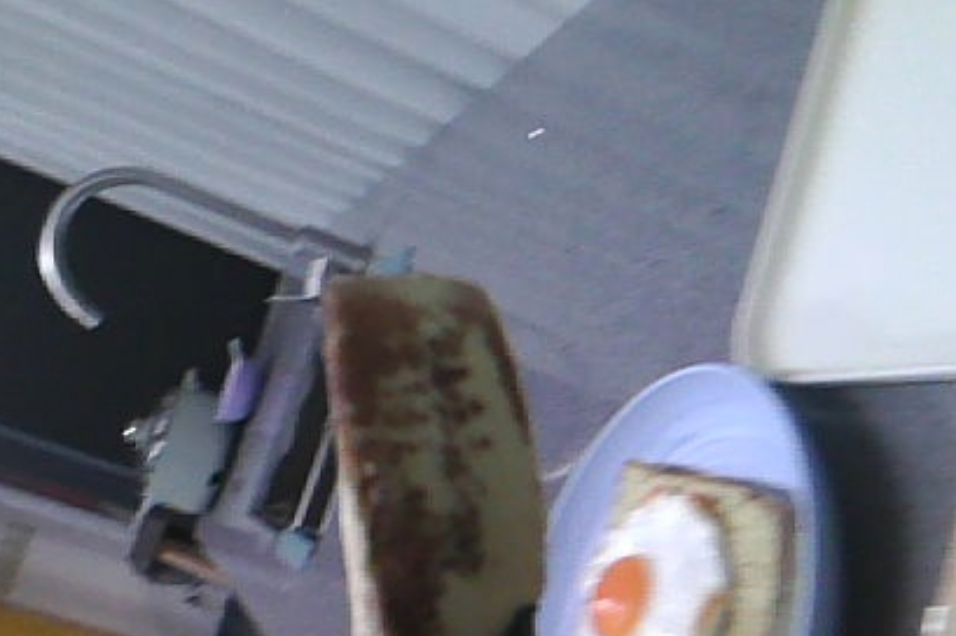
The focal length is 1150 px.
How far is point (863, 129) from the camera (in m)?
0.47
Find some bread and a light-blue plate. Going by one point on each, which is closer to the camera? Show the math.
Bread: pixel (438, 480), depth ≈ 10.3 cm
Light-blue plate: pixel (707, 419), depth ≈ 47.2 cm
Compare the depths: 10.3 < 47.2
Answer: bread
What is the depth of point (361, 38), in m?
1.14
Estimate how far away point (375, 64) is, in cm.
118.9
